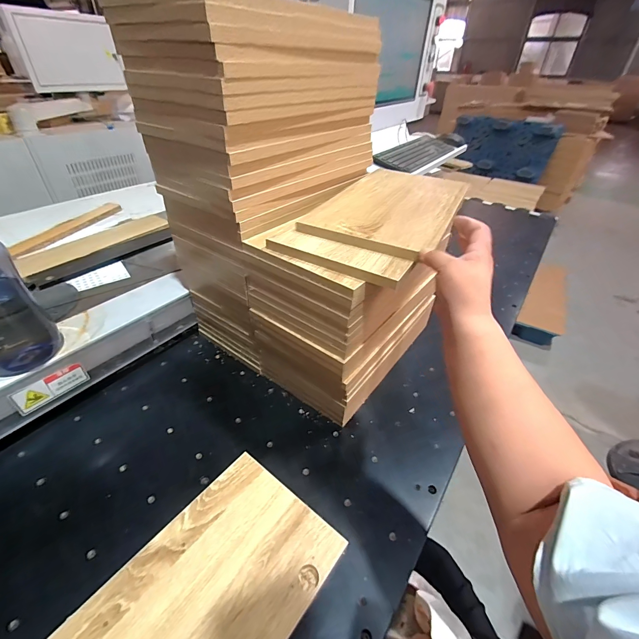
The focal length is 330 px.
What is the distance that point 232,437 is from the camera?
55.1cm

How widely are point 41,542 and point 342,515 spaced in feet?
1.308

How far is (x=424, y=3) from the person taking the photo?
99.5 cm

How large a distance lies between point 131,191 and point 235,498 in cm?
102.2

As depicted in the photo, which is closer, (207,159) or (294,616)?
(294,616)

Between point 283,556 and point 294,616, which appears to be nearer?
point 294,616

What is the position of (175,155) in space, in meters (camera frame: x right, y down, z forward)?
(-0.208, -0.238, 0.476)

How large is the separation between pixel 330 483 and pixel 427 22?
1.361 m

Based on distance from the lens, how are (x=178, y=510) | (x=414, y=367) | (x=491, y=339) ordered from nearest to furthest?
1. (x=491, y=339)
2. (x=178, y=510)
3. (x=414, y=367)

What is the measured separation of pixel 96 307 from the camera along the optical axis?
2.122ft

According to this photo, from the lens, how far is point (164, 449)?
53.3cm

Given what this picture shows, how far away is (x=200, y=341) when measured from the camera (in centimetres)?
72.6

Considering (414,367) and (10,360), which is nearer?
(10,360)

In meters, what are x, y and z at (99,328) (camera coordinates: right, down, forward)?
(-0.400, 0.017, 0.597)

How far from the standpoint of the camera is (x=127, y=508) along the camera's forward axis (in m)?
0.464

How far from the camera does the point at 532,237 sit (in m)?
1.158

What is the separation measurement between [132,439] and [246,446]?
0.628ft

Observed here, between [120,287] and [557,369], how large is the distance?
2.367 meters

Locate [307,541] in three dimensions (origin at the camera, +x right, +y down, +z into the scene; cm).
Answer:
(-1.6, 28.8, 42.5)

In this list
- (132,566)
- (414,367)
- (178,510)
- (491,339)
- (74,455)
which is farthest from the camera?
(414,367)

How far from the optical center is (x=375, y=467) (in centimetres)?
52.0

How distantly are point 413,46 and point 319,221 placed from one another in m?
1.005

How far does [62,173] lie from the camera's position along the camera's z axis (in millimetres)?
1938
